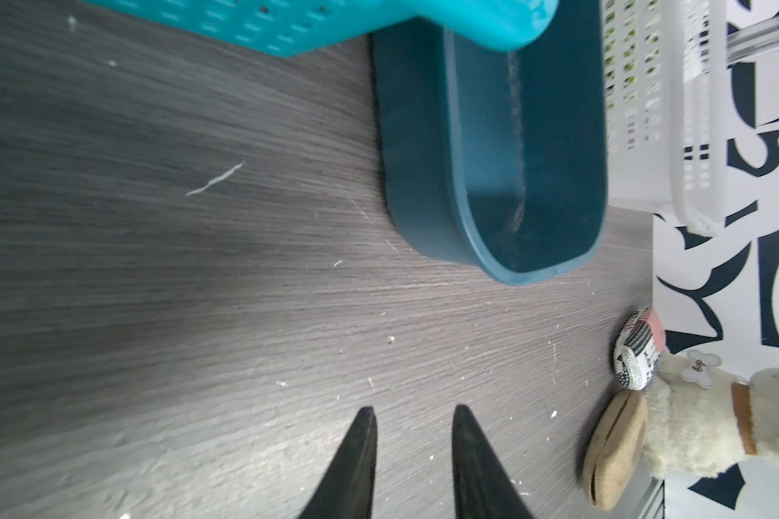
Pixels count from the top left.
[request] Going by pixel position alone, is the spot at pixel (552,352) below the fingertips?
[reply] no
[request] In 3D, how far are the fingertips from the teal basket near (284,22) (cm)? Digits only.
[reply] 12.8
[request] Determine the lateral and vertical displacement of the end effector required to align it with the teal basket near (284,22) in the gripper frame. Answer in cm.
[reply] 4.1 left and 10.6 up
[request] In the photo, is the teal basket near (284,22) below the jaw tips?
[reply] no
